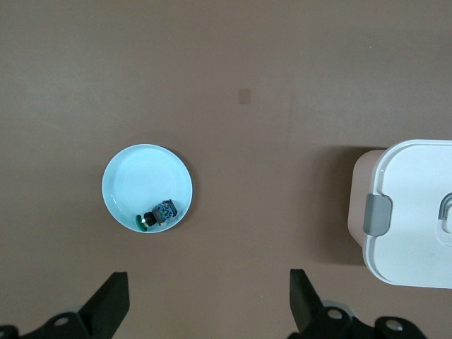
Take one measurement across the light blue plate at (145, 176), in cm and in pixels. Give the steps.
Actual size ≈ 18.3 cm
Opposite edges: (102, 188), (191, 188)
Apparent size = 191 − 102 = 89 px
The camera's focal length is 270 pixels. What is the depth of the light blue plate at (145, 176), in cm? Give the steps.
Depth = focal length × actual size ÷ apparent size = 270 × 18.3 ÷ 89 = 55.5 cm
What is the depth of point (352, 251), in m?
0.592
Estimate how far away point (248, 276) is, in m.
0.601
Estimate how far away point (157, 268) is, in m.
0.599
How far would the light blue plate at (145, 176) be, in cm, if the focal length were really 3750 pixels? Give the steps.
Depth = focal length × actual size ÷ apparent size = 3750 × 18.3 ÷ 89 = 771.1 cm
